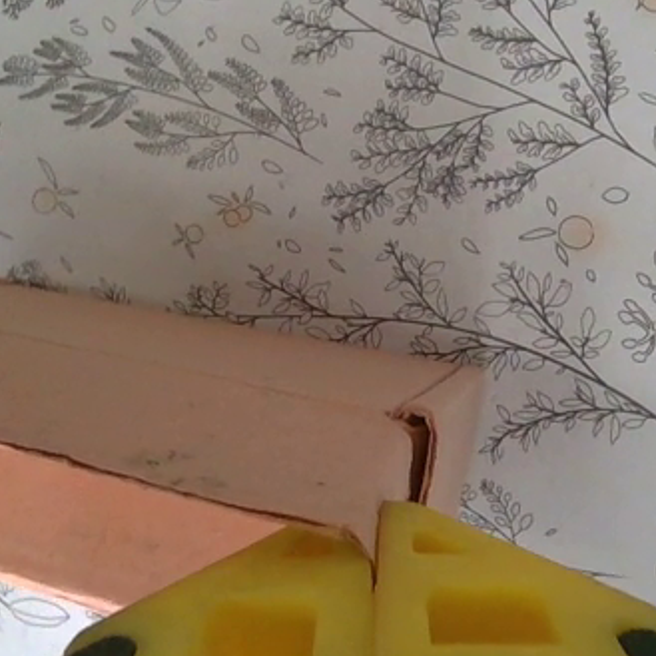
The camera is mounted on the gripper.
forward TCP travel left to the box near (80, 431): 0.5 inches
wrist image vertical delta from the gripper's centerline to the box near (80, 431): Up by 0.3 inches
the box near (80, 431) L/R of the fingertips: Left
